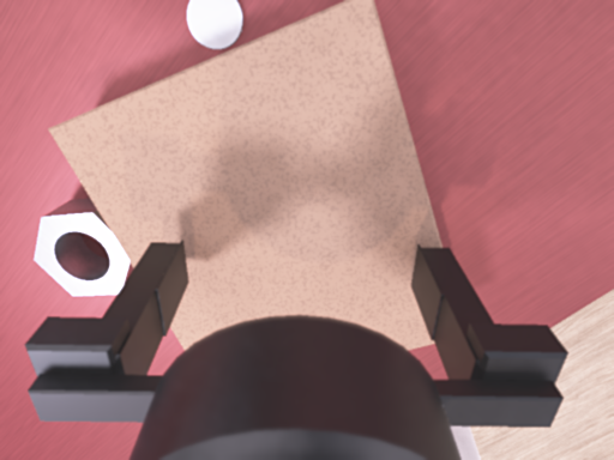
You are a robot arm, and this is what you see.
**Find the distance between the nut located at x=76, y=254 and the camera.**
191 millimetres

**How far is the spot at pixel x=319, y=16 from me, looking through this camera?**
125 millimetres

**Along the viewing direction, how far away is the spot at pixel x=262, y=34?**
155 millimetres

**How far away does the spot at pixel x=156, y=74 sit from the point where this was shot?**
164 millimetres

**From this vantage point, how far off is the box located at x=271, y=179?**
148 millimetres

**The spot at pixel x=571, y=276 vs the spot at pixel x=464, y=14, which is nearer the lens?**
the spot at pixel x=464, y=14

